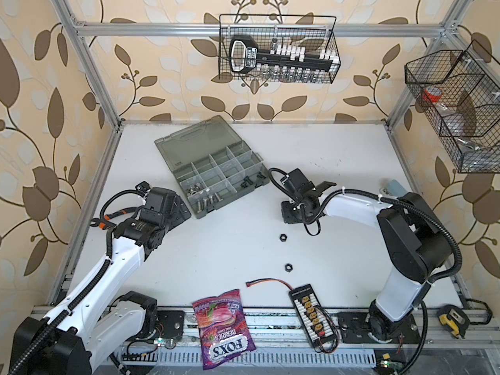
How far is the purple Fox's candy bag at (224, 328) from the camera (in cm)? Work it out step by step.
Actual span ≈ 12.8 cm
Edge pixels: (199, 335), (248, 320)
Apparent span = √((248 - 199)² + (335 - 320)²) = 51 px
Focal length ≈ 290 px
Depth = focal length · actual span / apparent span = 290 · 12.8 / 51 = 72.8 cm
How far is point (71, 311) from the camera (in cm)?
43.0
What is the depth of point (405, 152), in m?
1.18
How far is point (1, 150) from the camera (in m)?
0.68
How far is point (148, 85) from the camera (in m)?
1.12
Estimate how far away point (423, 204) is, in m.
0.52
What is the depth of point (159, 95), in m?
1.16
